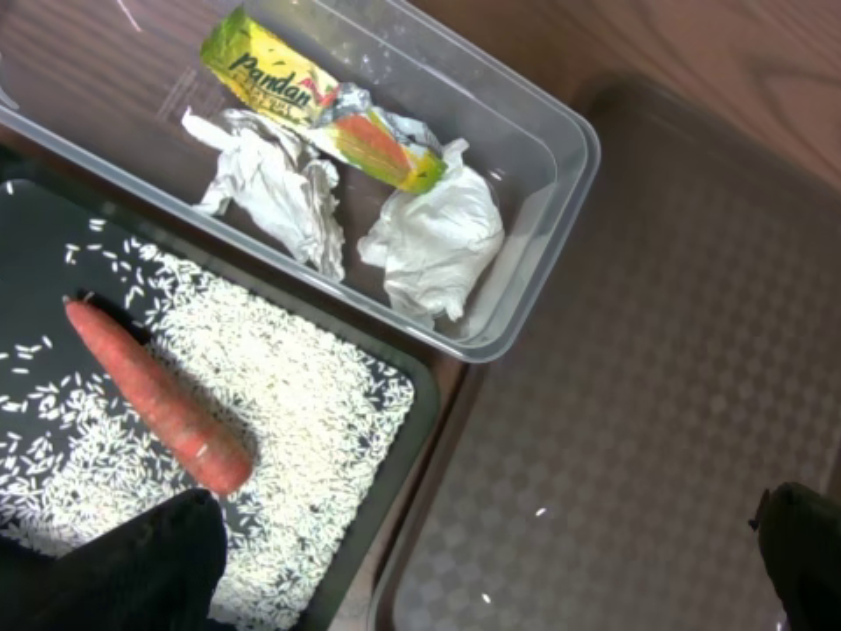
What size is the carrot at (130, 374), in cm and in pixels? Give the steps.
Actual size ≈ 12.8 cm
Endpoints: (65, 309), (241, 485)
Size in pixels = sqrt((241 - 65)^2 + (485 - 309)^2) = 249 px
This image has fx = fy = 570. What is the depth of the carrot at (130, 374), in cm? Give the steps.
Depth = focal length * actual size / size in pixels = 570 * 12.8 / 249 = 29.3 cm
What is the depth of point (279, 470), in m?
0.32
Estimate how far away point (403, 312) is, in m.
0.33
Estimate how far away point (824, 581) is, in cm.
7.5
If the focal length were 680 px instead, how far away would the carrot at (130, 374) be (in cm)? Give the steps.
Depth = focal length * actual size / size in pixels = 680 * 12.8 / 249 = 35.0 cm
